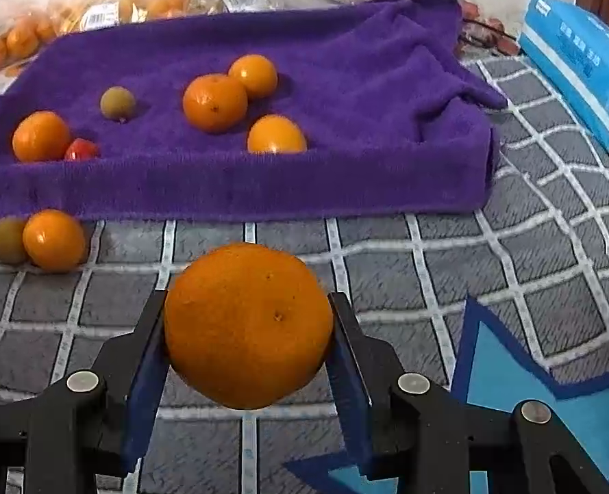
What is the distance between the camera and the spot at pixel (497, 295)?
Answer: approximately 18.5 cm
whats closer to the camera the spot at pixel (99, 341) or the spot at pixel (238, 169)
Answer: the spot at pixel (99, 341)
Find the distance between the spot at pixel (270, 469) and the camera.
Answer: approximately 13.8 cm
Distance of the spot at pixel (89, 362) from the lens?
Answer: approximately 16.2 cm
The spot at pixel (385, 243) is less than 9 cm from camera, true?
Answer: no
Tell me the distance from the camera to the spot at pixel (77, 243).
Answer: approximately 18.9 cm
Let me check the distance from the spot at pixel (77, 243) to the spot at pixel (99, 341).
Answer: approximately 5.4 cm
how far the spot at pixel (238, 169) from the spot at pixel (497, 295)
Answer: approximately 13.9 cm
